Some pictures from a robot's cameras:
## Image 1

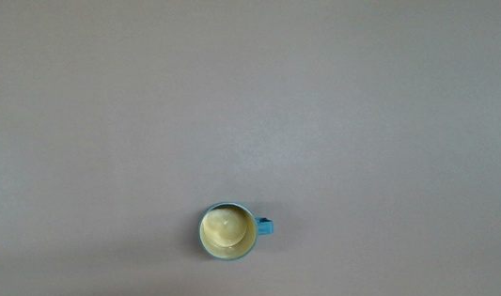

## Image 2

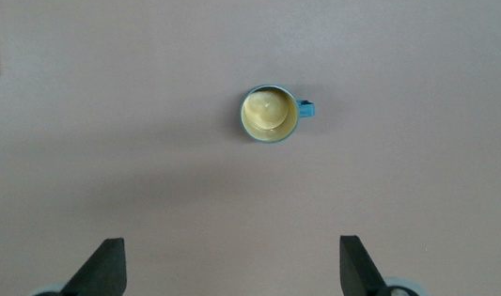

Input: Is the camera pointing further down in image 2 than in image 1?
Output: Yes
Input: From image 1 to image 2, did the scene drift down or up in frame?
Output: Up
